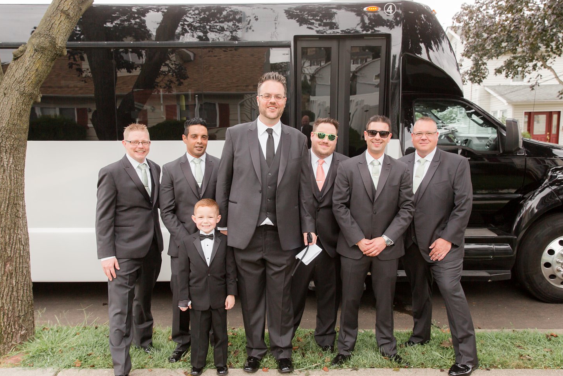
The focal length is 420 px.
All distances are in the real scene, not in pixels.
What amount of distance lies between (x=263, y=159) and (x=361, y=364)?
182 centimetres

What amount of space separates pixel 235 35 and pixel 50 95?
2099mm

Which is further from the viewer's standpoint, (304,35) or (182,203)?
(304,35)

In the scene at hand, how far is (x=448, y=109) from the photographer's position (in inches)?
188

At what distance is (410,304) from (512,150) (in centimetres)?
211

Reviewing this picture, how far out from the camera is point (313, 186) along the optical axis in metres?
3.53

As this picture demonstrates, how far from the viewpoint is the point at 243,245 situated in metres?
3.13

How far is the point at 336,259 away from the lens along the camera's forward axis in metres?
3.61

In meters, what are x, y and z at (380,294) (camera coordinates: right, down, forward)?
(0.80, 0.86, 3.38)

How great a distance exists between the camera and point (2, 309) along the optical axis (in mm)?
3551

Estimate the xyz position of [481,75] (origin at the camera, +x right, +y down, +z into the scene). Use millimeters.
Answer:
(5995, -3383, 12610)

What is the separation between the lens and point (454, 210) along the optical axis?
3.33m

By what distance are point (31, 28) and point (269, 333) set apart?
4.03 m

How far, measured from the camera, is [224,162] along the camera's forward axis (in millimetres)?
3197

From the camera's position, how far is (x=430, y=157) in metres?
3.48

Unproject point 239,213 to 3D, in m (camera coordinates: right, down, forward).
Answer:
(-0.32, 0.19, 3.14)

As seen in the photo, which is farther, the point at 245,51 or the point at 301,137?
the point at 245,51

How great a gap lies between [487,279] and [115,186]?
3898mm

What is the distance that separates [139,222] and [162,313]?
6.10 ft

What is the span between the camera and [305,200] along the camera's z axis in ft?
10.7

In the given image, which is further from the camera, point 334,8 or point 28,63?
point 334,8
